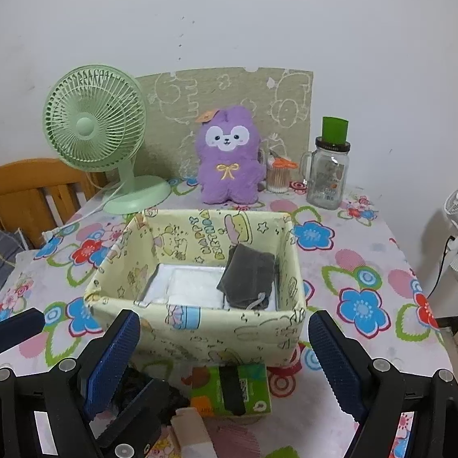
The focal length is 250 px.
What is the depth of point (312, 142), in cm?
54.0
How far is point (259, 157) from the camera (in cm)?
54.5
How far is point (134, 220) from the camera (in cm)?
29.7
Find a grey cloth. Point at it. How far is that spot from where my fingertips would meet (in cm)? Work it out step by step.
Where the fingertips would meet: pixel (225, 315), depth: about 12.9 cm
Grey cloth: pixel (249, 273), depth: about 27.5 cm
Ahead = object depth - fingertip depth = 27.5 - 12.9 = 14.6 cm
Right of the fingertips: about 2.7 cm
Down from the fingertips: about -0.7 cm
Total distance = sqrt(ahead^2 + right^2 + down^2) = sqrt(14.6^2 + 2.7^2 + (-0.7)^2) = 14.9 cm
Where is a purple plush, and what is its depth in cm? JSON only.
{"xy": [231, 170], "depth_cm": 48.1}
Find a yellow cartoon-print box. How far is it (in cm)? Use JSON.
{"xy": [156, 237], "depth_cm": 33.2}
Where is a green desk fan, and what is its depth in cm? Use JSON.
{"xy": [95, 110], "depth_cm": 33.6}
